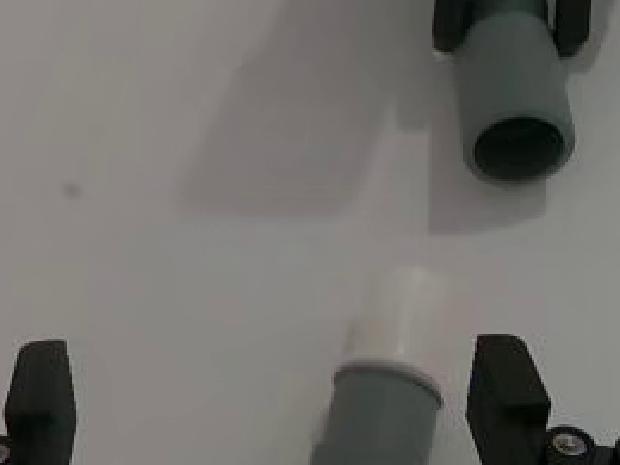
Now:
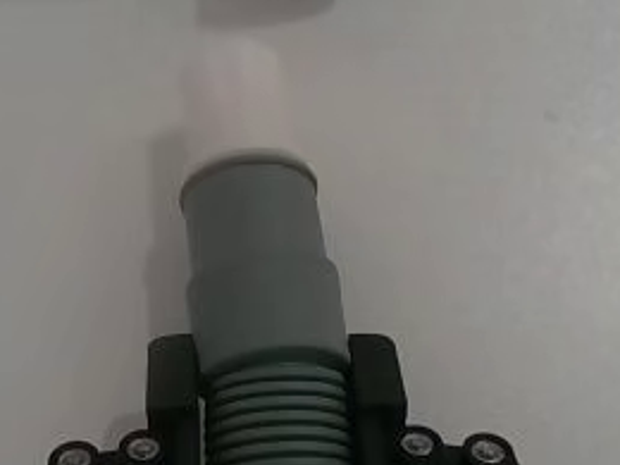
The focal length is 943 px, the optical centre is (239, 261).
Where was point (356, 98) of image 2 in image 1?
[566, 290]
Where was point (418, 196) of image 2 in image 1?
out of view
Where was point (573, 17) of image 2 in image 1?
out of view
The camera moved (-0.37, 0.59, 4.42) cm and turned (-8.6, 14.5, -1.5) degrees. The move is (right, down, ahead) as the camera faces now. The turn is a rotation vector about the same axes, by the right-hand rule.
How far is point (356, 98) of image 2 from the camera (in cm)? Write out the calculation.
In image 1: (566, 290)
Lens distortion: small
With the camera's turn undone = (566, 290) rotated by (8.6, -14.5, 1.5) degrees = (317, 155)
Disparity in y = 155 - 98 = 57 px
Pixels from centre = 155 - 261 = -106 px
Depth = (focal length · move down - pixels from centre · move ahead) / disparity = (943 · 0.59 - (-106) · 4.42) / 57 = (556.37 - (-468.52)) / 57 = 1024.89 / 57 = 18.0 cm
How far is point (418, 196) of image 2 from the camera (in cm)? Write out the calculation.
In image 1: out of view, so can't triangulate
Estimated depth ≈ 17.3 cm
